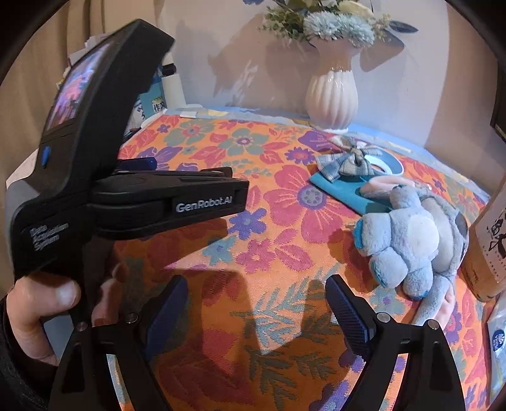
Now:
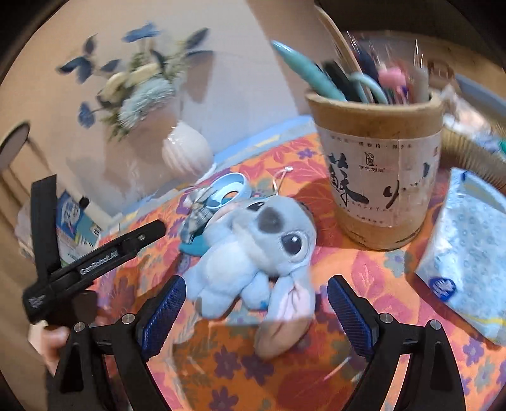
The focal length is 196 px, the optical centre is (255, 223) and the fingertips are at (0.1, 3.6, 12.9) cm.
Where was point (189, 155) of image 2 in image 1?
[345, 104]
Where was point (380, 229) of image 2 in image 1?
[492, 280]
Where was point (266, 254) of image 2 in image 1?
[453, 251]
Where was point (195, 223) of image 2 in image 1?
[355, 168]
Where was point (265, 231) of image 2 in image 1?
[458, 231]
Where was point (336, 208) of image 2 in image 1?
[475, 246]
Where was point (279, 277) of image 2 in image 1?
[439, 275]
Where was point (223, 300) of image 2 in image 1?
[405, 271]
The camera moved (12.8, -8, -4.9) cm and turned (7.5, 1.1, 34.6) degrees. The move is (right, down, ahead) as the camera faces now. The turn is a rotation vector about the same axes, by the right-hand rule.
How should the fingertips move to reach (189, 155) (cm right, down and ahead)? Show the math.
Same point in image 1: (345, 104)
Lens distortion: too large to triangulate
Estimated depth ~ 31.4 cm
Right of the camera ~ -11.5 cm
Down from the camera ~ -12.0 cm
From the fingertips = (right, down, depth) - fingertips = (-11.5, -12.0, 31.4) - (0.1, 3.6, 12.9) = (-11.6, -15.6, 18.5) cm
Would the fingertips close on that exact spot? no
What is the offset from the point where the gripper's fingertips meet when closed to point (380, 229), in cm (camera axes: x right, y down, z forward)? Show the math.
Same point in image 1: (492, 280)
Lens distortion: too large to triangulate
Estimated depth ~ 12.1 cm
Right of the camera ~ 9.1 cm
Down from the camera ~ 0.4 cm
From the fingertips = (right, down, depth) - fingertips = (9.1, 0.4, 12.1) - (0.1, 3.6, 12.9) = (9.0, -3.2, -0.8) cm
Would the fingertips close on that exact spot? no
